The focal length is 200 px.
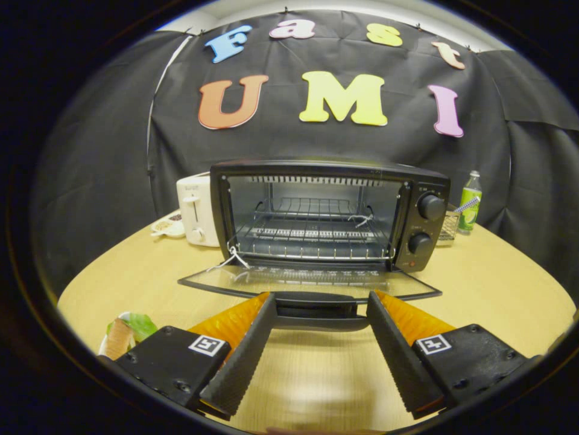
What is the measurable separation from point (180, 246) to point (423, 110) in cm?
99.5

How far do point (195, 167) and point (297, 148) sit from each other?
1.449 feet

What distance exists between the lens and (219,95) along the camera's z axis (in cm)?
67.9

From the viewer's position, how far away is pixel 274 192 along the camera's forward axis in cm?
47.1

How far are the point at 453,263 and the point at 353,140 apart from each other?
592 millimetres

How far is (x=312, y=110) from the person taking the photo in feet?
2.19

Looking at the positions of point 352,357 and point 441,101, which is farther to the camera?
point 441,101

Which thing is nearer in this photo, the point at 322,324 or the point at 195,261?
the point at 322,324

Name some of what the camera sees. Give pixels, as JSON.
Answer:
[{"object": "food", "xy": [127, 335]}, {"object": "tabletop", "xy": [492, 278]}, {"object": "door handle", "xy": [318, 309]}]

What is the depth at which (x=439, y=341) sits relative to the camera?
0.05m

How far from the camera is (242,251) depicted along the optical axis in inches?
11.69

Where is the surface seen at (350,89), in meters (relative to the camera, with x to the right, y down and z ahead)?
(0.216, -0.606, 0.620)

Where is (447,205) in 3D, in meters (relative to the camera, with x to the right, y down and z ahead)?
(0.219, -0.023, 0.214)

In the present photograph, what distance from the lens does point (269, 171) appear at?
241 mm

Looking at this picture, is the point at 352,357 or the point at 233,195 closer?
the point at 352,357

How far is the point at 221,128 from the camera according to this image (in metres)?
0.71

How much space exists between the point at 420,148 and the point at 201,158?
0.90 metres

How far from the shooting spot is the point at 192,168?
0.76 m
